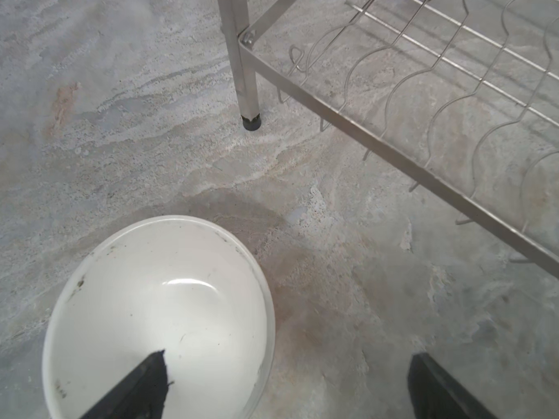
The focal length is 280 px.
Which has the larger depth value, the white bowl located at [189, 282] or point [484, 149]?
Point [484, 149] is deeper.
Which has the larger depth value, point [106, 232] or point [121, 417]?
Point [106, 232] is deeper.
Which has the larger depth value, point [546, 395] or point [272, 319]?
Point [546, 395] is deeper.
